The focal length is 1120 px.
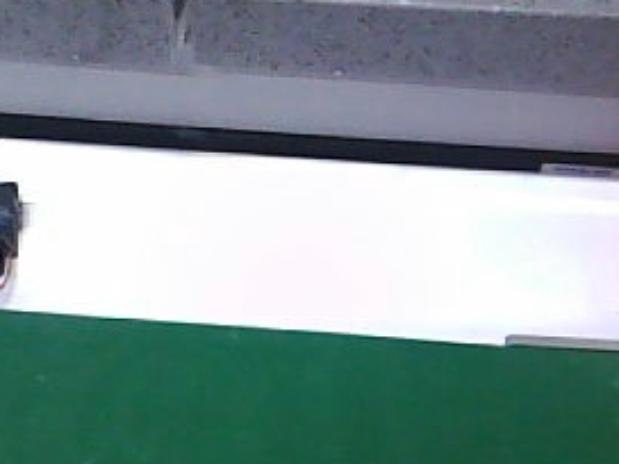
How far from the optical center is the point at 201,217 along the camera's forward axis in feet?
1.755

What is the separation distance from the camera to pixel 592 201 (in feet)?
1.784

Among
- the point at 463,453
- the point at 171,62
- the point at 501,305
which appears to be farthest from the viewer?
the point at 171,62

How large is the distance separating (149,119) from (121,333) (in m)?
0.208

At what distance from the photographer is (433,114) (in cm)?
55.4

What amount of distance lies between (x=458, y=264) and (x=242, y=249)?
99 mm

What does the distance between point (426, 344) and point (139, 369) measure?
9.9cm

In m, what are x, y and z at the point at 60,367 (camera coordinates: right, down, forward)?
(-0.085, 0.046, 0.378)

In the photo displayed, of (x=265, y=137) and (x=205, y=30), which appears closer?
(x=205, y=30)

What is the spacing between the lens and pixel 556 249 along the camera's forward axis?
0.520m

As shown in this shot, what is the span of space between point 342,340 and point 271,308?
4.30 inches

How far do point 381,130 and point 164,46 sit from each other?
118 mm

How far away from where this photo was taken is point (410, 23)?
19.62 inches

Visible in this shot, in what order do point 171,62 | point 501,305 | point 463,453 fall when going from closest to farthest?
1. point 463,453
2. point 501,305
3. point 171,62

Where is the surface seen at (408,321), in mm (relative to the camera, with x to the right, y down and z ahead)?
(43, 39, 487)

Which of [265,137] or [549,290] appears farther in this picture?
[265,137]

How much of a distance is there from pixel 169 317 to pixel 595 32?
0.220 meters

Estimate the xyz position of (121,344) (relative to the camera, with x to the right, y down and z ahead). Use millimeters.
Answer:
(-65, 39, 384)

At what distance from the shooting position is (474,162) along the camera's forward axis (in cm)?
57.8

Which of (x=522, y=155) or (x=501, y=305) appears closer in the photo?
(x=501, y=305)

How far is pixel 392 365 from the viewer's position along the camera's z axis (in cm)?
37.9

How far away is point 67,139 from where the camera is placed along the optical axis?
0.578 meters

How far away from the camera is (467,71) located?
51.3 cm
